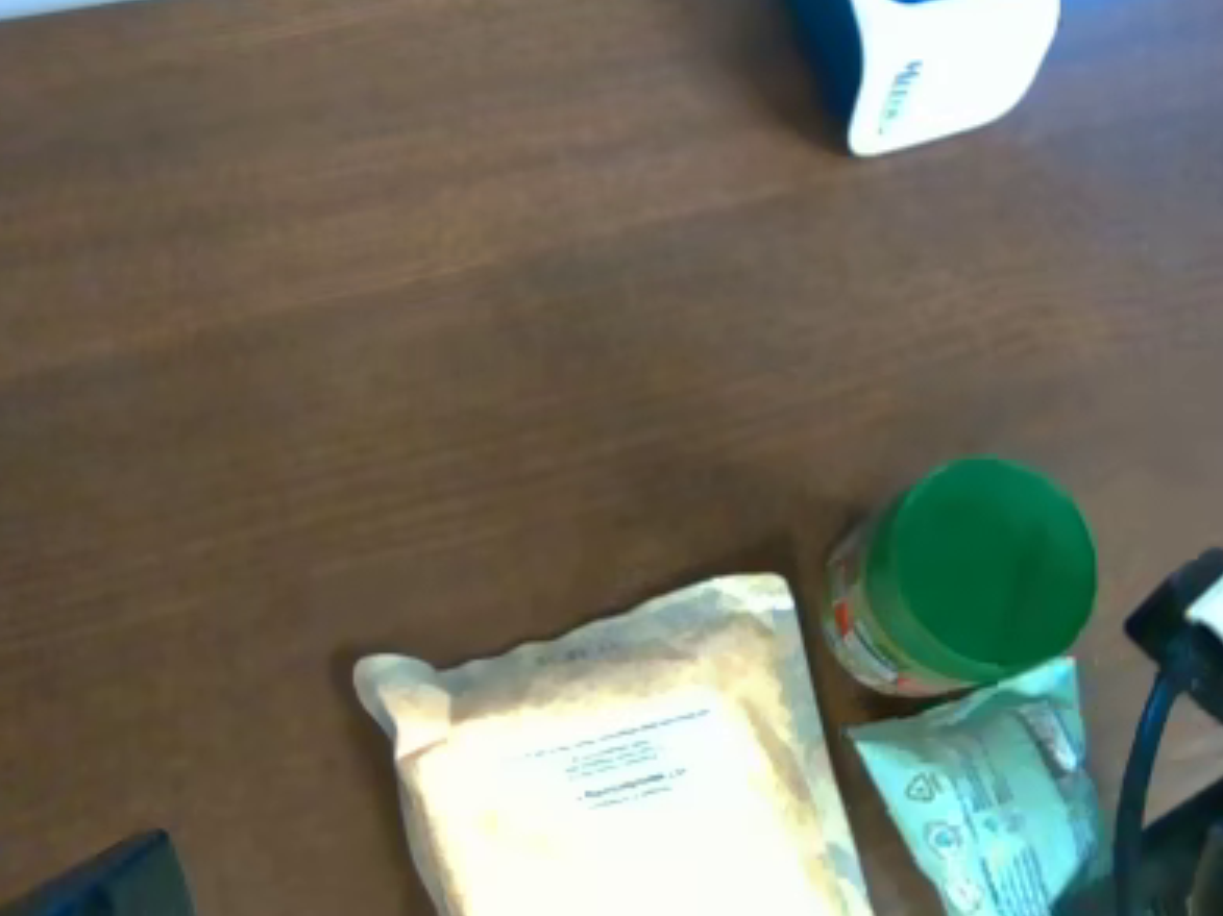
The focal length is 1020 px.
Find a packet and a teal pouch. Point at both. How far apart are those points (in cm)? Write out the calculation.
Packet: at (617, 786), depth ≈ 32.6 cm
Teal pouch: at (980, 761), depth ≈ 33.5 cm
Difference across the image ≈ 11.9 cm
Depth difference = 33.5 − 32.6 = 0.9 cm
Straight-line distance = √(difference across the image² + depth difference²) = √(11.9² + 0.9²) = 11.9 cm
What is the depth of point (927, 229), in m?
0.427
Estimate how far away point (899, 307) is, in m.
0.415
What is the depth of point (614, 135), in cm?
41.6
